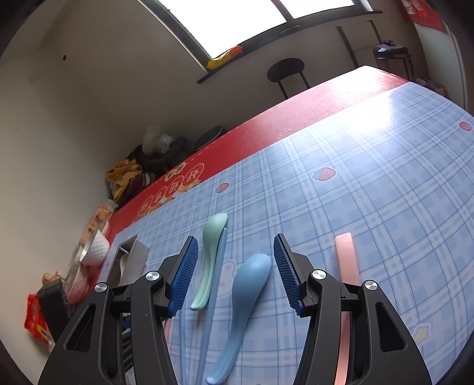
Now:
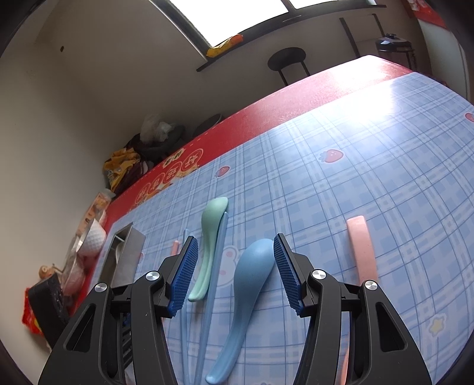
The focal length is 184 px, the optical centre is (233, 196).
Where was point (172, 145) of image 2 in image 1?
[174, 156]
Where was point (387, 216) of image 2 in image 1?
[374, 233]
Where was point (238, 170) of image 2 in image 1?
[237, 187]
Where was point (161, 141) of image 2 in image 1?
[163, 153]
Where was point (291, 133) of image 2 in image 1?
[287, 150]
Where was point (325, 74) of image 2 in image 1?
[322, 88]
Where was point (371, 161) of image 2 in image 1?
[362, 179]
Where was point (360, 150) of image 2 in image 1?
[352, 167]
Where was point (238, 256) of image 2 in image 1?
[236, 269]
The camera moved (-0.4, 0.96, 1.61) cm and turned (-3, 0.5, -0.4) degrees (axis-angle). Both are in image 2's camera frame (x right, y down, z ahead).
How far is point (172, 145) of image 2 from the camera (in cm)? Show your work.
In image 1: (174, 156)
Lens distortion: small
With the camera's turn undone = (174, 156) rotated by (3, -0.5, 0.4) degrees = (172, 145)
Disparity in x = 172 - 172 = 0 px, too small to triangulate
Estimated depth ≈ 104.3 cm
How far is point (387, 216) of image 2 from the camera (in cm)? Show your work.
In image 1: (374, 233)
Lens distortion: too large to triangulate
Estimated depth ≈ 11.2 cm
